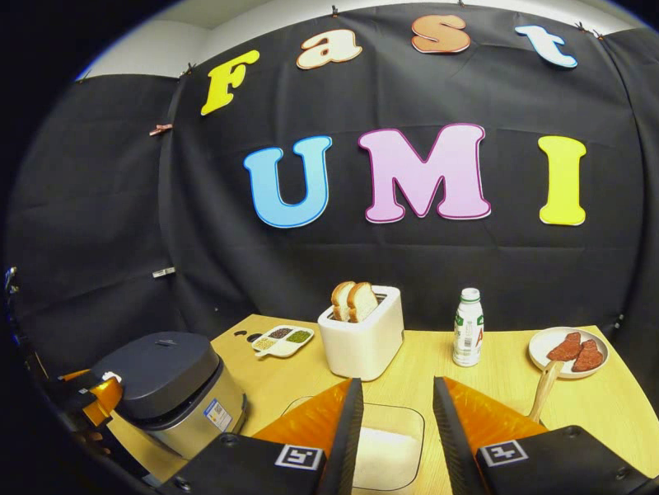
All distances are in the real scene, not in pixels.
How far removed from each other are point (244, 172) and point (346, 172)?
0.379m

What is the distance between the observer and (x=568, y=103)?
0.443 m

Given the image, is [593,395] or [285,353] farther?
[285,353]

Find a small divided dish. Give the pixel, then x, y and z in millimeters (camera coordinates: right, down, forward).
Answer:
[283,339], at (-138, 281, 688)

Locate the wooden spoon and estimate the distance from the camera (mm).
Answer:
(544, 388), 187 mm

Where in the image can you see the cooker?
(170, 384)

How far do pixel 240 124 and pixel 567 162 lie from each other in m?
1.095

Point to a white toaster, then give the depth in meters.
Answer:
(362,339), 0.458 meters

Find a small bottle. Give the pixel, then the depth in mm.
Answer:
(468, 327), 437 mm

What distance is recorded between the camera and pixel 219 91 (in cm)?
86.1

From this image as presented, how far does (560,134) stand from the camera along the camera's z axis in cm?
48.4

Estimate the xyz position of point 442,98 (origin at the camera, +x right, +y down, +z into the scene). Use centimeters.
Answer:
(29.3, -50.5, 60.8)

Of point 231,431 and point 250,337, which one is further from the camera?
point 250,337

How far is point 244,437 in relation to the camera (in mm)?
71

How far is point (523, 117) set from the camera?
0.525 meters

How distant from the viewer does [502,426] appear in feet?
0.210

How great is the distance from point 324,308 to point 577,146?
39.83 inches

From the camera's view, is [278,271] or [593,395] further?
[278,271]

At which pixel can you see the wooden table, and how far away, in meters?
(507,372), 0.389 meters

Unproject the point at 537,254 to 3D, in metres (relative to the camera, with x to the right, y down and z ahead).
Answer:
(0.578, 0.014, 0.576)

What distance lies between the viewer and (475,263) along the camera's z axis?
2.150ft

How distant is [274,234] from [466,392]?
0.826 meters

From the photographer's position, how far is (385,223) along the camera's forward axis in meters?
0.736
